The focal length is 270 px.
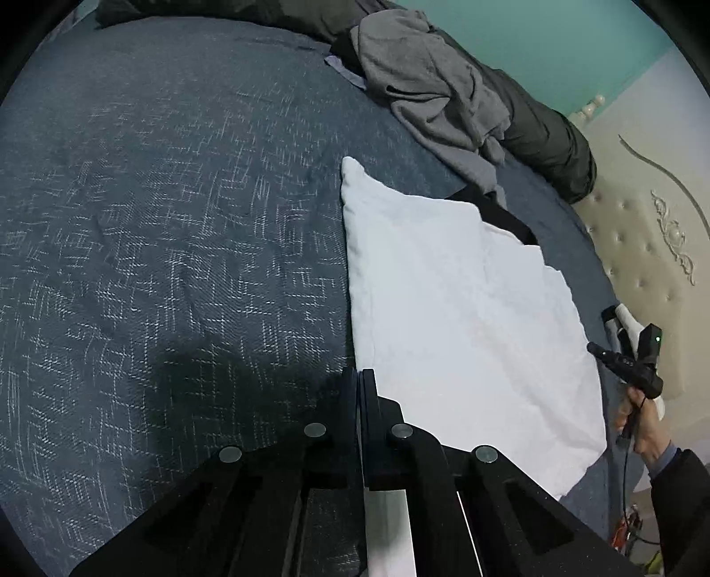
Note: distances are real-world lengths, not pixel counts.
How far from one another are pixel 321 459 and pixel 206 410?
6.5 cm

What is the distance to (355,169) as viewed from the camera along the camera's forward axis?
21.4 cm

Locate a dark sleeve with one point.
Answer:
(686, 497)

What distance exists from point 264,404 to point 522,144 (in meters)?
0.978

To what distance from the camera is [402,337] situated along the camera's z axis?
0.162m

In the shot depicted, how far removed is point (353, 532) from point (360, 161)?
0.285 meters

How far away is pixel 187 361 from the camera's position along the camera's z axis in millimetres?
102

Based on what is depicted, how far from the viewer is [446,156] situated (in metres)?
0.348

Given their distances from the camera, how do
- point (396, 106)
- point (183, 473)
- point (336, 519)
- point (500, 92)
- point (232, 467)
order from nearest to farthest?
point (232, 467) < point (183, 473) < point (336, 519) < point (396, 106) < point (500, 92)

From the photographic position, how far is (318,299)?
0.496ft

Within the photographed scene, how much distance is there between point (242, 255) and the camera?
0.138 meters

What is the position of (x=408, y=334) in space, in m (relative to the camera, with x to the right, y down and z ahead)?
(0.032, 0.020, 0.165)

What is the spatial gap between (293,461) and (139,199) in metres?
0.162

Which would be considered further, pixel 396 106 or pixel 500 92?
pixel 500 92

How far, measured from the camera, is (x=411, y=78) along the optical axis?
32.8 centimetres

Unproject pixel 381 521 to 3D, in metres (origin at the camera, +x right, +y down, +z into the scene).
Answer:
(0.013, 0.114, 0.108)

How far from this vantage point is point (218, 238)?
134 mm

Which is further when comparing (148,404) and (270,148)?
(270,148)
